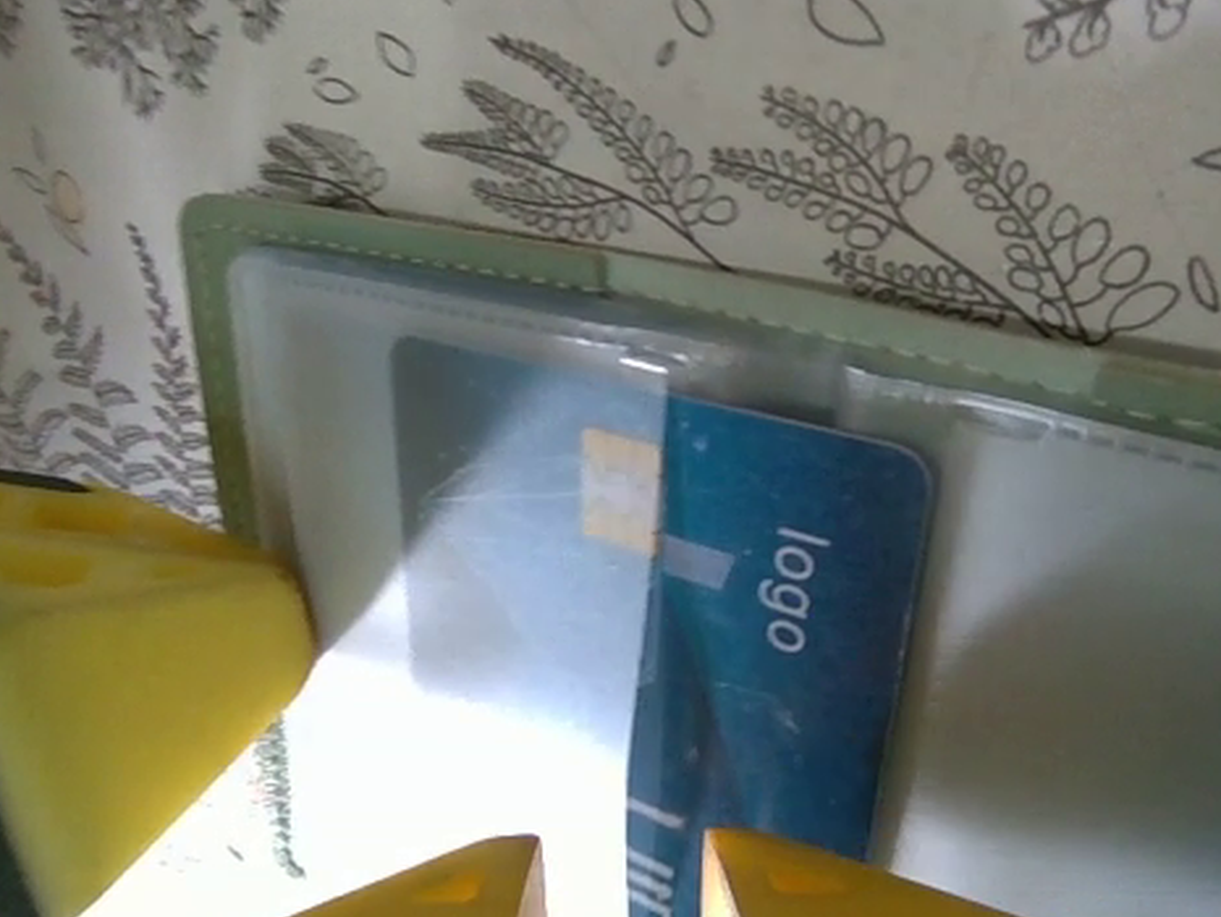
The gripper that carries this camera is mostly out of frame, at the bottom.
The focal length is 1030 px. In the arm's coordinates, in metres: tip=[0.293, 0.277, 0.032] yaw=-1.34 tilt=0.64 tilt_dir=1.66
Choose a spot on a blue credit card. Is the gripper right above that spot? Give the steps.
Blue credit card: at (803, 627)
Going straight down, the gripper lands at: (715, 792)
Error right in the image ~ 0.009 m
Error up in the image ~ 0.021 m
Image right, in the arm's axes = (cos(yaw), sin(yaw)) = (cos(-1.34), sin(-1.34)) = (0.229, -0.973)
Image up, in the arm's axes = (-sin(yaw), cos(yaw)) = (0.973, 0.229)
Move = error right * image right + error up * image up = 0.009 * (0.229, -0.973) + 0.021 * (0.973, 0.229) = (0.022, -0.004) m
New position = tip + move = (0.293, 0.277) + (0.022, -0.004) = (0.315, 0.273) m
Distance to move = sqrt(0.022**2 + (-0.004)**2) = 0.022 m
Lined up (within 0.02 m)? 0.022 >= 0.02, so no
